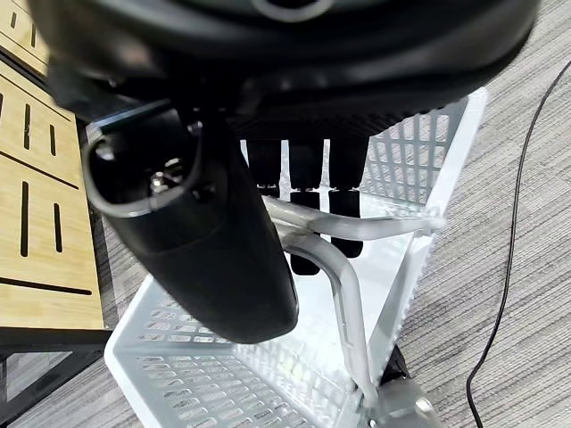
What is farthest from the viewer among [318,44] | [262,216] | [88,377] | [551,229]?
[88,377]

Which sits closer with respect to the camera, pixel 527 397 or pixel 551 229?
pixel 527 397

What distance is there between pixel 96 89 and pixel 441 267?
0.649 meters

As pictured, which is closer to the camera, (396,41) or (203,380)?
(396,41)

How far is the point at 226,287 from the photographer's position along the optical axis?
0.063 meters

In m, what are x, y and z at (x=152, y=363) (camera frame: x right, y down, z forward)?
(-0.143, 0.151, 0.291)

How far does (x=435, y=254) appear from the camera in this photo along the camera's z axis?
58.6cm

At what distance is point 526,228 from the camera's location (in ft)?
1.768

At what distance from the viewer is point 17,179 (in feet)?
2.655

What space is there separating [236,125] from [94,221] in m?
1.128

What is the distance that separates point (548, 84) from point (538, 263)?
1.377ft

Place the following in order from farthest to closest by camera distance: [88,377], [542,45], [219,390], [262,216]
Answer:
[88,377] → [542,45] → [219,390] → [262,216]

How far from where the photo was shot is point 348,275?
109mm

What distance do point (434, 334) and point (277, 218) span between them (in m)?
0.565

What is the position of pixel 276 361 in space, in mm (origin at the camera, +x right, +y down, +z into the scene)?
(-12, 192, 374)

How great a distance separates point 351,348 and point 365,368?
1.31 inches

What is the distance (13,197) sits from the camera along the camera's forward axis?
76.4 centimetres

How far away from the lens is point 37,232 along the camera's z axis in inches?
30.13

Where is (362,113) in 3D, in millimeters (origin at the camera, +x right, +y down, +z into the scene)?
(19, -26, 64)

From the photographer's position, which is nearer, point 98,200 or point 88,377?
point 98,200

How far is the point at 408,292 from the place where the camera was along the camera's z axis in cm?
19.9

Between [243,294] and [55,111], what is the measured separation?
160.6cm

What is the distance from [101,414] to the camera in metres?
0.774
